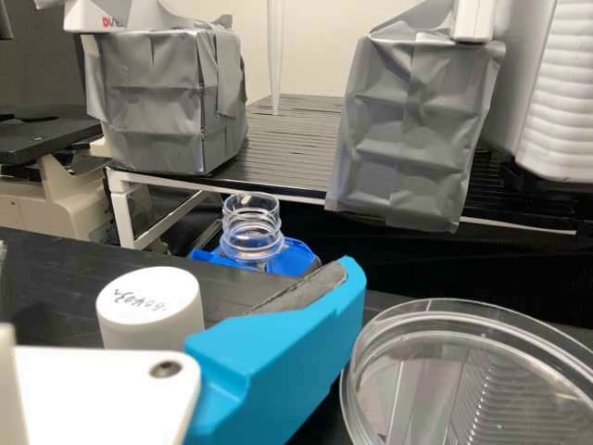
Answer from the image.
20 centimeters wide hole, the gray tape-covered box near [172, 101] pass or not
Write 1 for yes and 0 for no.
1
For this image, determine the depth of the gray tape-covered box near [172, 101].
32.3 centimeters
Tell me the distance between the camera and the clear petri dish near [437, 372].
16.2 centimeters
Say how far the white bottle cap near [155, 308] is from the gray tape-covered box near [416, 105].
19.7 centimeters
